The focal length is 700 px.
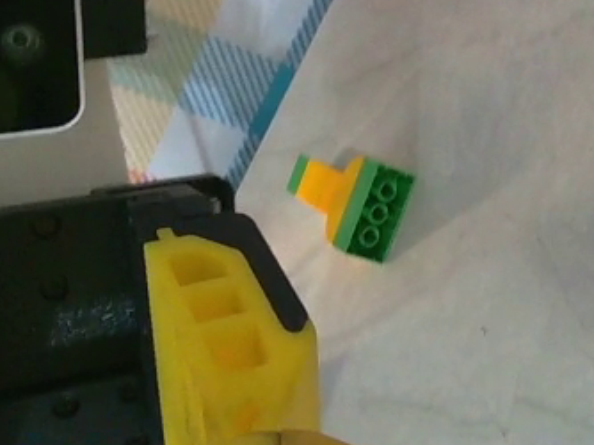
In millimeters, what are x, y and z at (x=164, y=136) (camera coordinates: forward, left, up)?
(761, 146, 95)

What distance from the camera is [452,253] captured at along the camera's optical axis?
416 millimetres

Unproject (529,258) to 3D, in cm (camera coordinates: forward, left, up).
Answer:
(36.4, -11.9, -1.9)

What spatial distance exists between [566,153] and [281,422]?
0.291 meters

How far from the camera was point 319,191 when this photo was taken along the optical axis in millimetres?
509

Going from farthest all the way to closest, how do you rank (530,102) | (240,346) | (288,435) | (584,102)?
(530,102) → (584,102) → (240,346) → (288,435)

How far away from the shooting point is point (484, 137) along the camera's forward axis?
418 mm

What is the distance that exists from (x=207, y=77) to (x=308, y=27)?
0.120 metres

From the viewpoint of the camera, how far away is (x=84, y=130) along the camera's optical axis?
172 millimetres

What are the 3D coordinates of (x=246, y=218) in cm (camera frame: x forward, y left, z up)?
(15.9, 1.2, 0.1)

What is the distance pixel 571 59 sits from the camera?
373mm

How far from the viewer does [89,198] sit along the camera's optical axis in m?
0.162

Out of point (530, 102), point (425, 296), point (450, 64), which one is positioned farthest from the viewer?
point (450, 64)

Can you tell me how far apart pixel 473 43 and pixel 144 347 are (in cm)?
34.9

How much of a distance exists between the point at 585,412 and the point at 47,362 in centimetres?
24.3

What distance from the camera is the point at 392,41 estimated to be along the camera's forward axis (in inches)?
21.15

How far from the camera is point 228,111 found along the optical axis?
767mm

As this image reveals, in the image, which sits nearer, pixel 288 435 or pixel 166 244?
pixel 288 435

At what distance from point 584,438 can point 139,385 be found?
0.724ft

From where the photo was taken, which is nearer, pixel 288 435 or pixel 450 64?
pixel 288 435

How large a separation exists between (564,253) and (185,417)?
0.260 metres

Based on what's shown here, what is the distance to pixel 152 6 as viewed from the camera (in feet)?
2.242

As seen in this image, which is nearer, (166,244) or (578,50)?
(166,244)
